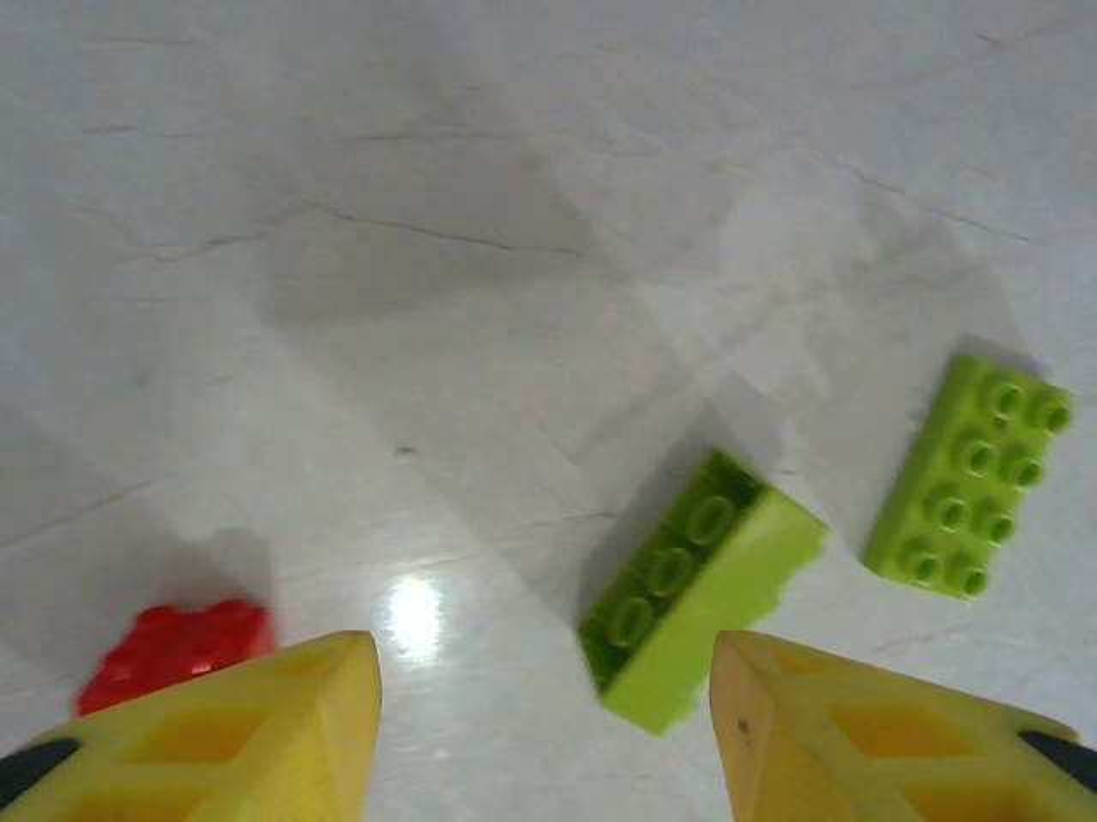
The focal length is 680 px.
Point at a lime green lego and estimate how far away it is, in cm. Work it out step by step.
Pixel: (732, 538)
Opposite edges: (608, 706), (774, 490)
Span in pixels = √((774 − 608)² + (706 − 490)²) = 272 px
Real span ≈ 6.3 cm
Distance = focal length × real span / span in pixels = 680 × 6.3 / 272 = 15.8 cm
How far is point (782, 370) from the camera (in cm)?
17.3
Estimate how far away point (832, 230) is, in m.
0.17
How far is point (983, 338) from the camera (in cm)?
17.9
